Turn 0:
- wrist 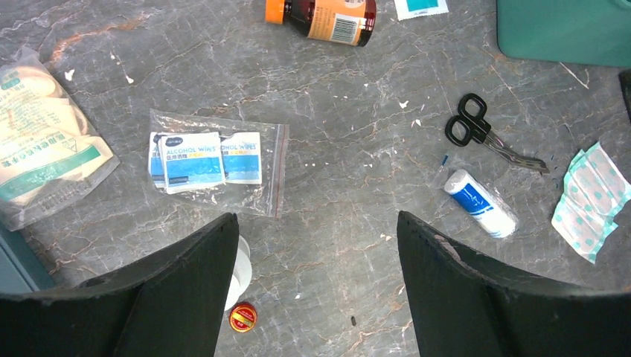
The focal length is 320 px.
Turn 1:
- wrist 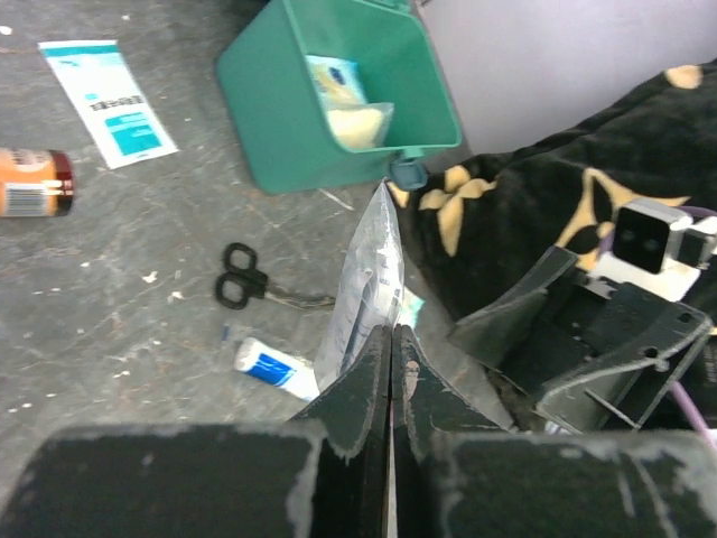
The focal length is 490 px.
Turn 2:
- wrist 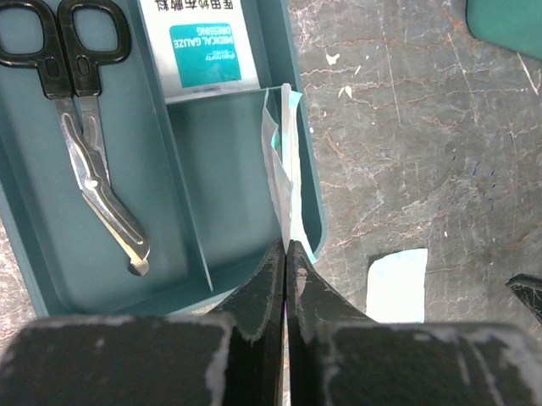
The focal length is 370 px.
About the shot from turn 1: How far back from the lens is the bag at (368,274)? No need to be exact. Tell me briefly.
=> 15 cm from the camera.
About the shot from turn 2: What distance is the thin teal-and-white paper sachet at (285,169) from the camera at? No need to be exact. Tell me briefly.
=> Close to 14 cm.
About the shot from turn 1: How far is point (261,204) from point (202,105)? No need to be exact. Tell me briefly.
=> I'd say 11 cm.
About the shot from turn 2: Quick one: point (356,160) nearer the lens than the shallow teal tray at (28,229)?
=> no
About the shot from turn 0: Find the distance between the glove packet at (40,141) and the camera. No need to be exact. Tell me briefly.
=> Close to 26 cm.
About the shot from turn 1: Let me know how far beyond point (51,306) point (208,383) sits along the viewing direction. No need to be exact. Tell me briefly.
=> 6 cm behind.
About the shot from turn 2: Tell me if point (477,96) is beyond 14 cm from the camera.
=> yes
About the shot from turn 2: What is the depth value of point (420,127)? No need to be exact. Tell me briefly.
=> 29 cm or so.
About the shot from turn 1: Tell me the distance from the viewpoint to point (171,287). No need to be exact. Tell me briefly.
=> That's 41 cm.
